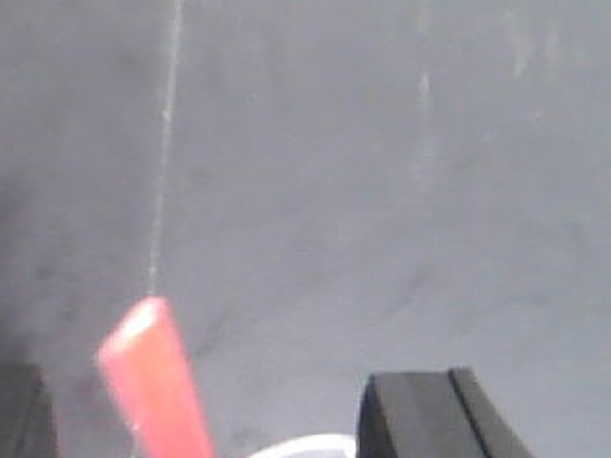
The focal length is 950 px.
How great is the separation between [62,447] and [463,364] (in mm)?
100

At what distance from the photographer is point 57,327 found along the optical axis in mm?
205

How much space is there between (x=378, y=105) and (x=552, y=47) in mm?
60

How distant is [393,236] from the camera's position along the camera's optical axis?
0.796 feet

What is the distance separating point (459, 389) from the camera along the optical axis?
0.356ft

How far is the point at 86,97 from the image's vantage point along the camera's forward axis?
221 millimetres

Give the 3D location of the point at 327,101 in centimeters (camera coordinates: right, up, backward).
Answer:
(0.6, 3.3, -24.5)

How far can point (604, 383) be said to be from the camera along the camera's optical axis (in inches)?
10.04

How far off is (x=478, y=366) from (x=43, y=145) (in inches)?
4.67

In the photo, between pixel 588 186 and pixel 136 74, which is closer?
pixel 136 74

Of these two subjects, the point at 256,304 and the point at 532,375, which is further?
the point at 532,375

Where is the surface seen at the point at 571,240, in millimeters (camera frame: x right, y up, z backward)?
(70, -3, -263)

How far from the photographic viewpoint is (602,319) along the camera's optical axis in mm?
260

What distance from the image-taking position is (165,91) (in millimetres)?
229

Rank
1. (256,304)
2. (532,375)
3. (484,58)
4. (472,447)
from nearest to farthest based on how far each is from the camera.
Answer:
1. (472,447)
2. (256,304)
3. (532,375)
4. (484,58)

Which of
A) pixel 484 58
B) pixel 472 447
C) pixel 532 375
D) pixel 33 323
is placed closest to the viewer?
pixel 472 447

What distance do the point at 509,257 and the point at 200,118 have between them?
0.088 metres

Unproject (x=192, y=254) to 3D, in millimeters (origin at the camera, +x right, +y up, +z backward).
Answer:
(-26, -6, -221)

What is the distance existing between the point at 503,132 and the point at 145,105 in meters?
0.099

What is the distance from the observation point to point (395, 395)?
0.350 ft

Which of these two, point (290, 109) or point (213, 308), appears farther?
point (290, 109)

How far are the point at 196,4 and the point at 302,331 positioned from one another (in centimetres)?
8.6

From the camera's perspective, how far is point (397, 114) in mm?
252
